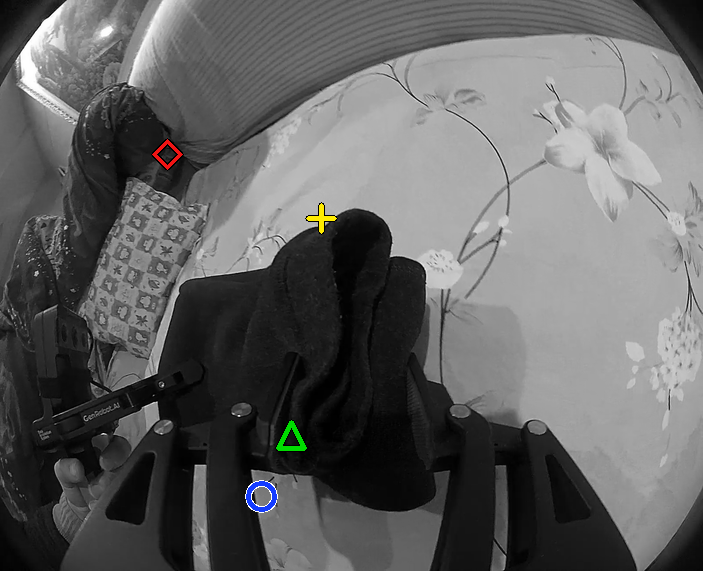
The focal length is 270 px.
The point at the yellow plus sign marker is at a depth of 26 cm.
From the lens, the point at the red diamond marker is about 51 cm away.
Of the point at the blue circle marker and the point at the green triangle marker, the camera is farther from the point at the blue circle marker.
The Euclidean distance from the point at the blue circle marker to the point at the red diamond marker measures 73 cm.
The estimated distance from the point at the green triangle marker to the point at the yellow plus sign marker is 21 cm.
